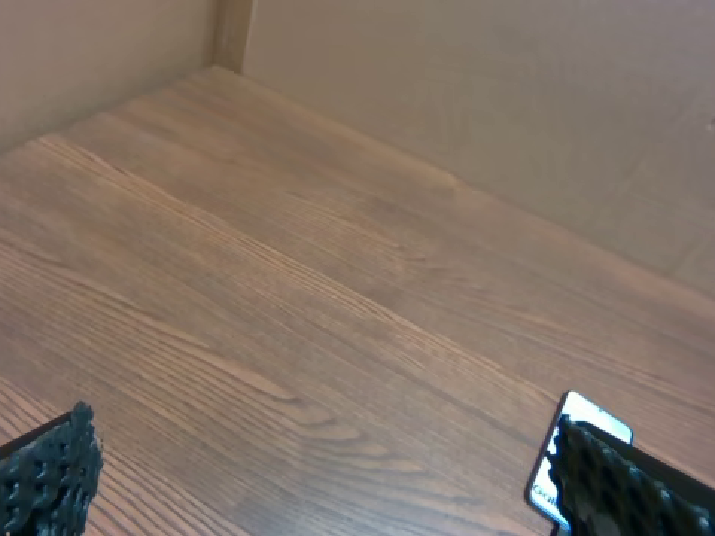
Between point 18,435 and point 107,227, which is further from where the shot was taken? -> point 107,227
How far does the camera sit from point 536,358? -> 575 millimetres
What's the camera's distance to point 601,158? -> 753 millimetres
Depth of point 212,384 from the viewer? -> 423 millimetres
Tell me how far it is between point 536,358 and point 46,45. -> 697 millimetres
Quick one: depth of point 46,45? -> 564 millimetres
